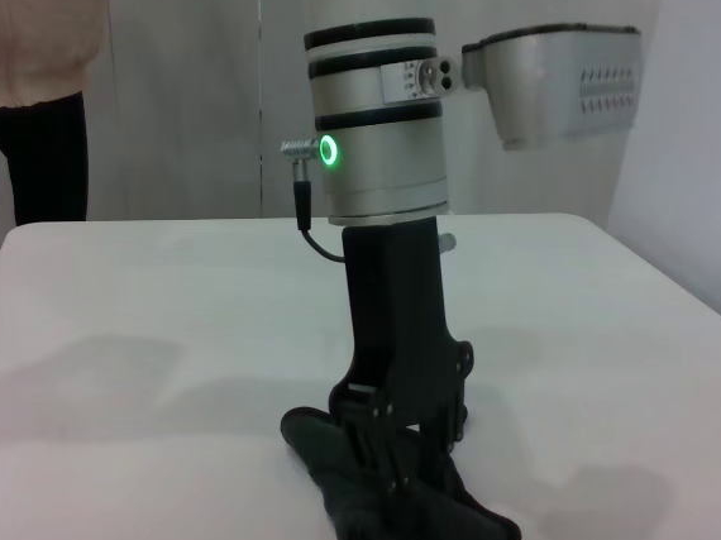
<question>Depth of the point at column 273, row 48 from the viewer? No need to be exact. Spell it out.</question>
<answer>seventy-two inches</answer>
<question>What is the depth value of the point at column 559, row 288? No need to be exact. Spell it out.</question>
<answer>twenty-seven inches</answer>
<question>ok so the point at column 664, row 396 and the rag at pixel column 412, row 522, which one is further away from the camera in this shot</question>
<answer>the point at column 664, row 396</answer>
